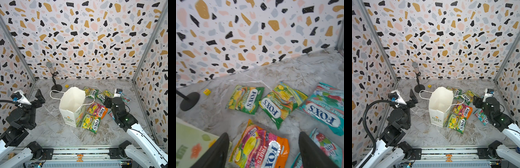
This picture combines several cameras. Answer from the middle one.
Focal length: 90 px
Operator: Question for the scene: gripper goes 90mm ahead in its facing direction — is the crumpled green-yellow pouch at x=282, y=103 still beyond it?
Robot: yes
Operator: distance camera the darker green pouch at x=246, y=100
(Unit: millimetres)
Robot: 427mm
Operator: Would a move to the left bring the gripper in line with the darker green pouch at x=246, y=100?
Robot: yes
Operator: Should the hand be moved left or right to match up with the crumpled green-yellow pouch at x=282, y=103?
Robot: right
